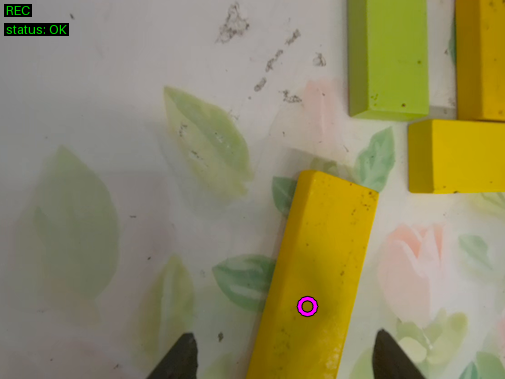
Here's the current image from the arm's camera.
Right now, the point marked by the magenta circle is 0.018 m from the gripper tips.
